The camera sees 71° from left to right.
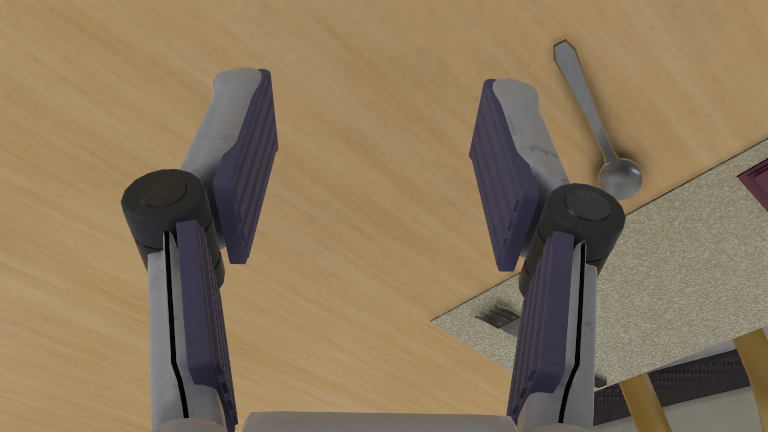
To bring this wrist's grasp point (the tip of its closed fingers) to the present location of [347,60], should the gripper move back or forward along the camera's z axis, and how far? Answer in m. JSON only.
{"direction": "forward", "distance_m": 0.161}

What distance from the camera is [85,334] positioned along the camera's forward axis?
0.481m

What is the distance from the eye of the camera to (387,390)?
552 millimetres

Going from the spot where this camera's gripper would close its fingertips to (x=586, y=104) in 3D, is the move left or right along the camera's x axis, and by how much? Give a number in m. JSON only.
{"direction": "right", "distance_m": 0.117}

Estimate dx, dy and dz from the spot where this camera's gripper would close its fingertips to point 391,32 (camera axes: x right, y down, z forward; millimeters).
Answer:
(6, -78, 150)

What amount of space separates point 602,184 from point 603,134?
43 mm

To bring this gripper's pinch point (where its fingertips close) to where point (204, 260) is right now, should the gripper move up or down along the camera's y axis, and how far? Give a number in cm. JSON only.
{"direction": "down", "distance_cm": 2.6}

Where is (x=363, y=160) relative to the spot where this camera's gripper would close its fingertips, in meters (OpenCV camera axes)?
(-0.011, -0.017, 0.210)

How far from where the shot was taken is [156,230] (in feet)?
0.315

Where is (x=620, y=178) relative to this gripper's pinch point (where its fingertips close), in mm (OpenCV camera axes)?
(156, -6, 217)

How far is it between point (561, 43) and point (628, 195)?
0.124 meters

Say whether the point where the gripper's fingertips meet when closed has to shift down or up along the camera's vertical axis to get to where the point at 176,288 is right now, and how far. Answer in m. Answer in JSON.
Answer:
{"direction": "down", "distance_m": 0.030}

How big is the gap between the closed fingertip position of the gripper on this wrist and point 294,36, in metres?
0.176

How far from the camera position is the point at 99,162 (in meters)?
0.346

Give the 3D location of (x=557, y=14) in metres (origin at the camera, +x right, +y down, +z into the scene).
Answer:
(0.089, -0.104, 0.279)

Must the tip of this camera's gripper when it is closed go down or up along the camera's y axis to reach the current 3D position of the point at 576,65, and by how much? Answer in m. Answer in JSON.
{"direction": "up", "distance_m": 0.064}

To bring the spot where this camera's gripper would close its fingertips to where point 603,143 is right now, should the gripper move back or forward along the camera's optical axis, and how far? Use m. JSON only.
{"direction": "forward", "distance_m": 0.188}

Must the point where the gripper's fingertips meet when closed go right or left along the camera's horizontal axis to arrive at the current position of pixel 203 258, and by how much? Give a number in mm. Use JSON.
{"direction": "left", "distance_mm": 29}

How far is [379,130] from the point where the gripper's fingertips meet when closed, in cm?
19.6
